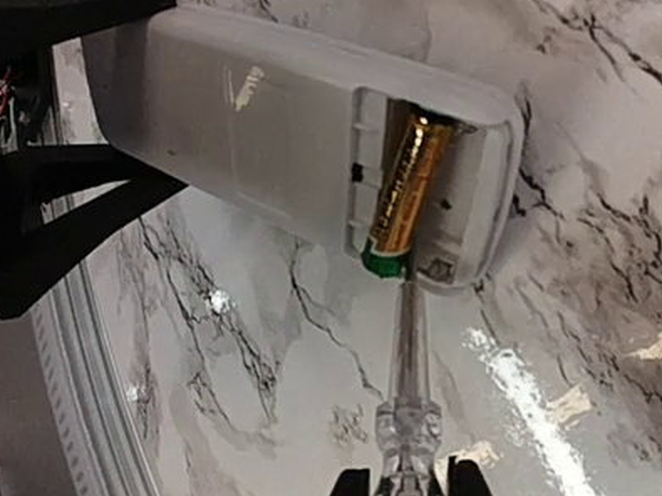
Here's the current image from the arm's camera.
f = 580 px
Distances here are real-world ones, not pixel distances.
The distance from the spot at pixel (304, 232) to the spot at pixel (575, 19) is 3.5 inches.
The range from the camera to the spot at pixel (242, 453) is 8.6 inches.
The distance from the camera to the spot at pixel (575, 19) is 5.0 inches.
